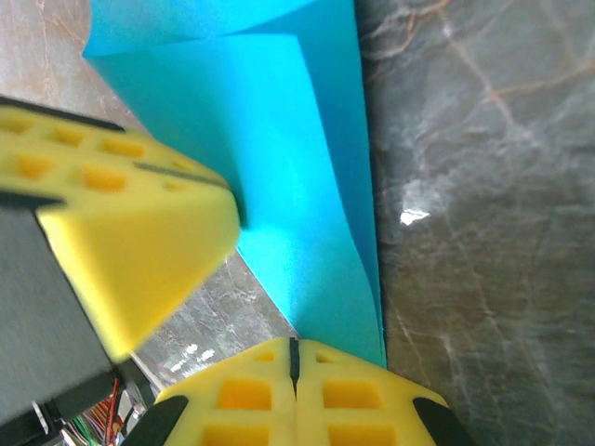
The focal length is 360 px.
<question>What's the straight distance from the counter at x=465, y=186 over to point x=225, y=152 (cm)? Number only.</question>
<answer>5.3</answer>
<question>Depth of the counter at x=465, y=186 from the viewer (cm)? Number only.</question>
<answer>4.7</answer>
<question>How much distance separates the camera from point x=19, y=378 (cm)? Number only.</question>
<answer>6.8</answer>
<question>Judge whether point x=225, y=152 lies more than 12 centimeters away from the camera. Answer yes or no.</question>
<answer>no</answer>
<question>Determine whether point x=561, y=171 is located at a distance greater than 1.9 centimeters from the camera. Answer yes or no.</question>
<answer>yes</answer>
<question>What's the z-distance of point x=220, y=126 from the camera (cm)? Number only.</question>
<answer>7.9</answer>
